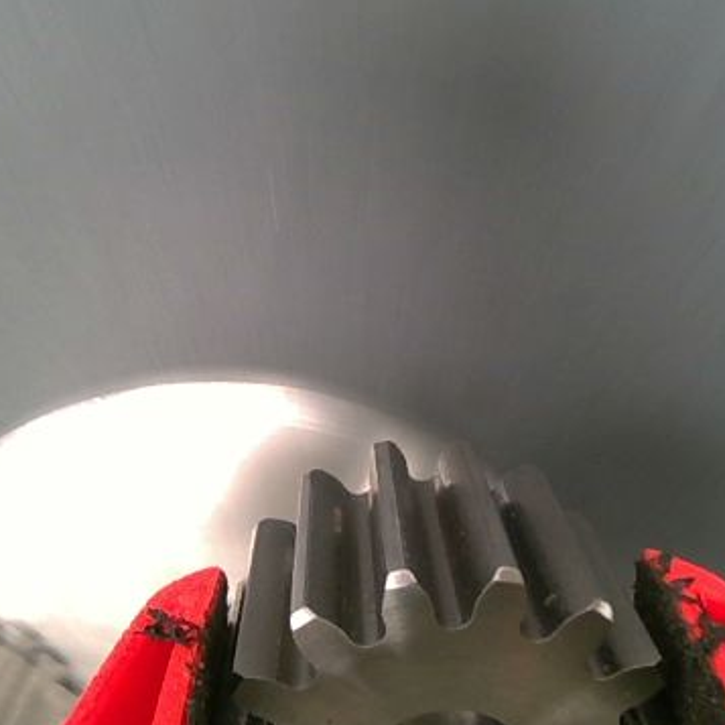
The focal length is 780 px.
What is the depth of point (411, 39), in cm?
11.8
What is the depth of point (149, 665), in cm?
7.5
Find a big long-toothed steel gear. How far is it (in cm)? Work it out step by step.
Pixel: (445, 671)
Edge pixels: (234, 658), (656, 658)
Size in the image = 656 − 234 = 422 px
Physical size ≈ 4.2 cm
Distance from the camera = focal length × physical size ÷ size in the image = 780 × 4.2 ÷ 422 = 7.8 cm
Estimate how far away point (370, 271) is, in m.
0.132
